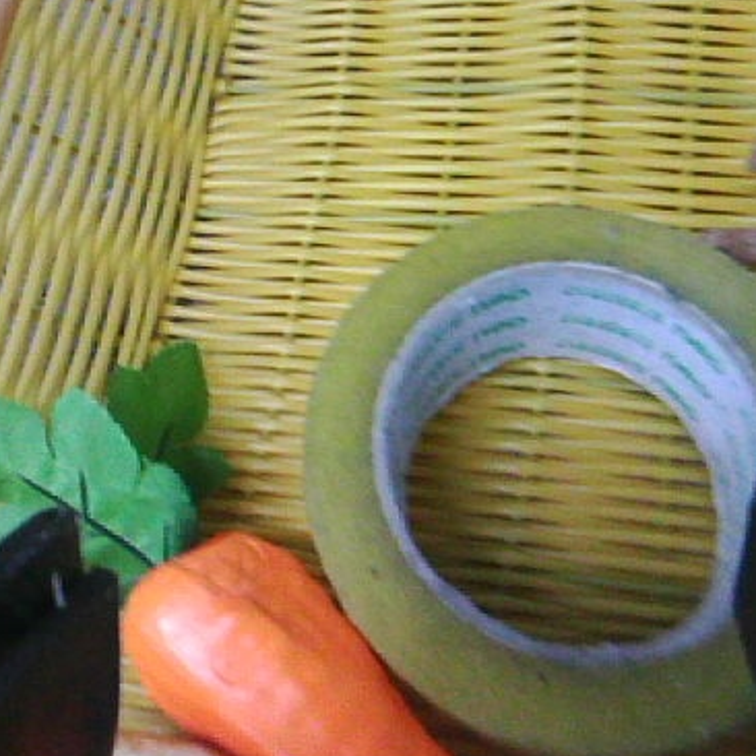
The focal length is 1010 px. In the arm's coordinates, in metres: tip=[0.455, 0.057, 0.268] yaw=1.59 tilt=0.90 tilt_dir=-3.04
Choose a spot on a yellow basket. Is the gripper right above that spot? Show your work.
Yellow basket: pixel (261, 52)
Spot straight below the gripper: (471, 701)
Offset right in the picture ≈ -0.058 m
Offset up in the picture ≈ 0.197 m
Picture right, in the arm's axes = (cos(yaw), sin(yaw)) = (cos(1.59), sin(1.59)) = (-0.019, 1.000)
Picture up, in the arm's axes = (-sin(yaw), cos(yaw)) = (-1.000, -0.019)
Move = offset right × picture right + offset up × picture up = -0.058 × (-0.019, 1.000) + 0.197 × (-1.000, -0.019) = (-0.196, -0.062) m
New position = tip + move = (0.455, 0.057) + (-0.196, -0.062) = (0.259, -0.005) m
Length of the move = √((-0.196)² + (-0.062)²) = 0.206 m
Lined up (within 0.02 m)? 0.206 ≥ 0.02, so no
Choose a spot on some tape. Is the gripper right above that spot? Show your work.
Tape: pixel (622, 294)
Spot straight below the gripper: (471, 701)
Offset right in the picture ≈ 0.038 m
Offset up in the picture ≈ 0.085 m
Picture right, in the arm's axes = (cos(yaw), sin(yaw)) = (cos(1.59), sin(1.59)) = (-0.019, 1.000)
Picture up, in the arm's axes = (-sin(yaw), cos(yaw)) = (-1.000, -0.019)
Move = offset right × picture right + offset up × picture up = 0.038 × (-0.019, 1.000) + 0.085 × (-1.000, -0.019) = (-0.086, 0.036) m
New position = tip + move = (0.455, 0.057) + (-0.086, 0.036) = (0.369, 0.093) m
Length of the move = √((-0.086)² + 0.036²) = 0.093 m
Lined up (within 0.02 m)? 0.093 ≥ 0.02, so no
